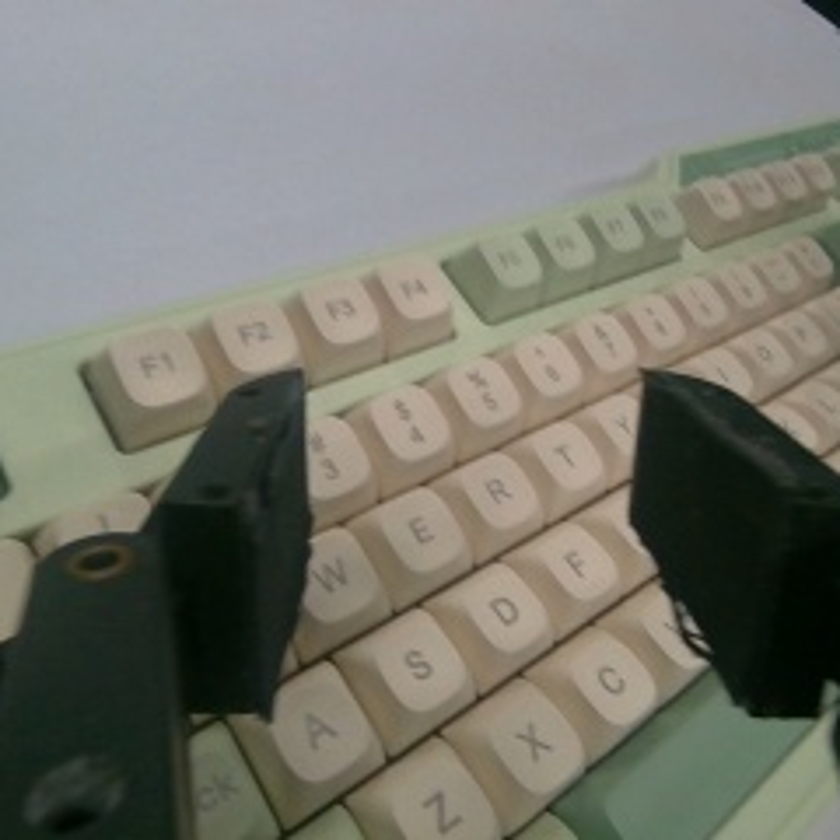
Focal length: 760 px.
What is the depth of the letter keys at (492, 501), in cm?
14.2
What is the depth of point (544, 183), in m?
0.270
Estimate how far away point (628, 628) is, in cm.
13.5
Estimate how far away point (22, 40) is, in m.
0.236
